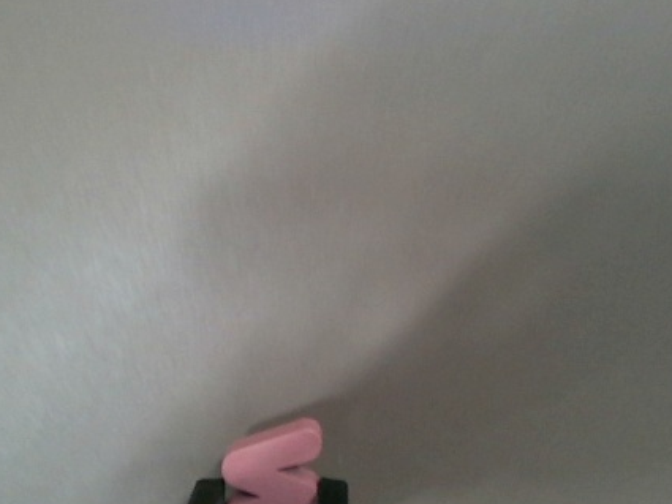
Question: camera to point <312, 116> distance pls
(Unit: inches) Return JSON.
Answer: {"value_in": 6.4}

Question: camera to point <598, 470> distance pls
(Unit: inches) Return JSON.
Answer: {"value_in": 6.6}

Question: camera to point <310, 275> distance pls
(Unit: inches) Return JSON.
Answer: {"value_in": 6.5}

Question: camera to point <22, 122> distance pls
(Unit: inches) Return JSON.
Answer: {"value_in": 6.3}

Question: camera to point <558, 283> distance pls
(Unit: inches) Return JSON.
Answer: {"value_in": 6.5}

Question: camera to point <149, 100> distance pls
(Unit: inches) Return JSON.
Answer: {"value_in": 6.3}

